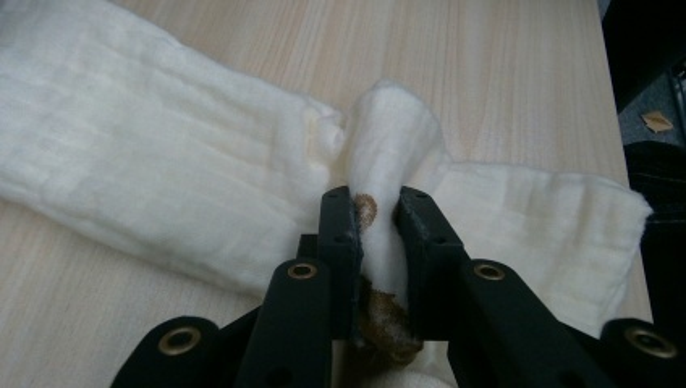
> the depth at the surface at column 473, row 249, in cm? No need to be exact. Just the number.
10
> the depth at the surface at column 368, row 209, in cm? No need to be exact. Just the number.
10
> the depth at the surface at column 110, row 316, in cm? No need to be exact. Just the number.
10
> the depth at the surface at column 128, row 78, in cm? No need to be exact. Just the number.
14
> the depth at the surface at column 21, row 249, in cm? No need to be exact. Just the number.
11
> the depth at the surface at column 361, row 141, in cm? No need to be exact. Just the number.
11
